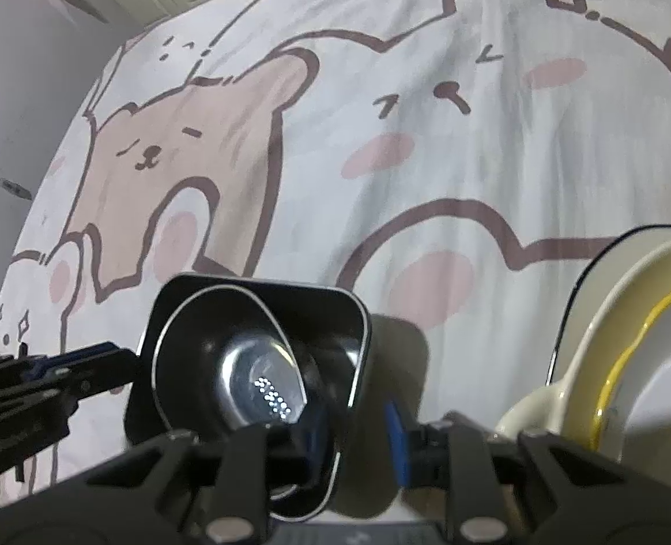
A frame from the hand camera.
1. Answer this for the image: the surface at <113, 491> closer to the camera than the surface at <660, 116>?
yep
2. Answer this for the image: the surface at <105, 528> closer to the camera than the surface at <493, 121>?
yep
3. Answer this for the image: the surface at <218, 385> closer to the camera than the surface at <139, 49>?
yep
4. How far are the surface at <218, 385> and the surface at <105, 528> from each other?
Just about 6.2 inches.
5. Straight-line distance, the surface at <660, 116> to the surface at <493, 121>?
Just about 4.6 inches.
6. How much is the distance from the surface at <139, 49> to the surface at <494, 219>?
Estimated: 23.9 inches.
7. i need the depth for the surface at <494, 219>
Maybe 9.0 inches.
